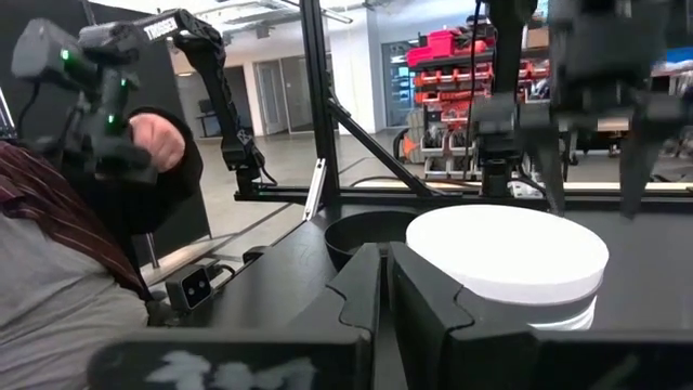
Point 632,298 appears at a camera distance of 15.2 in.
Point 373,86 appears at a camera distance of 196.6 in.
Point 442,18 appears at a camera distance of 175.8 in.
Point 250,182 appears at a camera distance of 35.6 in.
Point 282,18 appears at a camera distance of 187.0 in.
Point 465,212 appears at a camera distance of 13.6 in.
